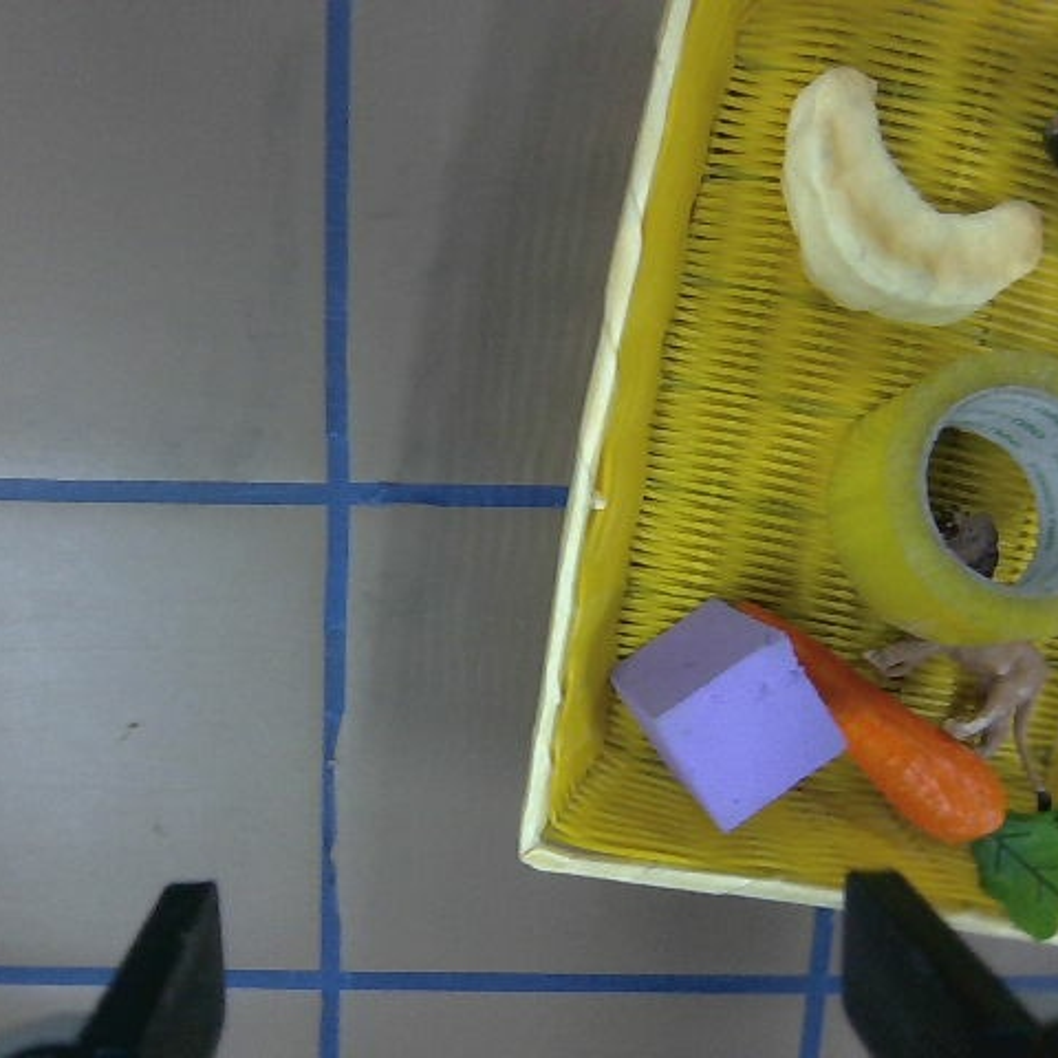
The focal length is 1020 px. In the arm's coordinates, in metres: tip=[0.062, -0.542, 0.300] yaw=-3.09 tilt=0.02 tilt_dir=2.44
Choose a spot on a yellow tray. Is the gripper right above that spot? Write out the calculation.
Yellow tray: pixel (732, 375)
Going straight down, the gripper lands at: (470, 580)
Gap right in the image ≈ 0.114 m
Gap up in the image ≈ 0.088 m
Image right, in the arm's axes = (cos(yaw), sin(yaw)) = (cos(-3.09), sin(-3.09)) = (-0.999, -0.052)
Image up, in the arm's axes = (-sin(yaw), cos(yaw)) = (0.052, -0.999)
Move = gap right × image right + gap up × image up = 0.114 × (-0.999, -0.052) + 0.088 × (0.052, -0.999) = (-0.109, -0.094) m
Goal = tip + move = (0.062, -0.542) + (-0.109, -0.094) = (-0.047, -0.636) m
Length of the move = √((-0.109)² + (-0.094)²) = 0.144 m
Lined up (within 0.02 m)? 0.144 ≥ 0.02, so no
